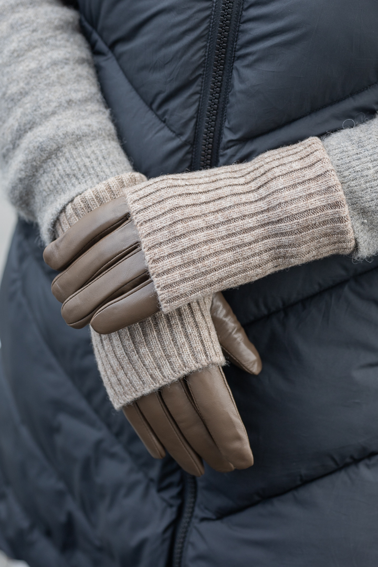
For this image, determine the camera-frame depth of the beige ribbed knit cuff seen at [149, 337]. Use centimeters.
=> 30.2 centimeters
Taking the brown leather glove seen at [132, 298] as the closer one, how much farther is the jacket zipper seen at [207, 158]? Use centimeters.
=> 5.0 centimeters
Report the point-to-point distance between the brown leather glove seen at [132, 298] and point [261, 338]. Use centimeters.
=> 11.6 centimeters
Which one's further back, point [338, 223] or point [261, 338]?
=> point [261, 338]
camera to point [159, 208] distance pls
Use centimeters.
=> 28.3 centimeters
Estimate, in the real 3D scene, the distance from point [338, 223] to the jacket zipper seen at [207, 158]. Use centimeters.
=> 11.1 centimeters
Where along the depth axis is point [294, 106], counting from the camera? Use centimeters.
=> 30.6 centimeters
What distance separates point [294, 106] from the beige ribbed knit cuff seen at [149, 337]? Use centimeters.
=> 18.7 centimeters
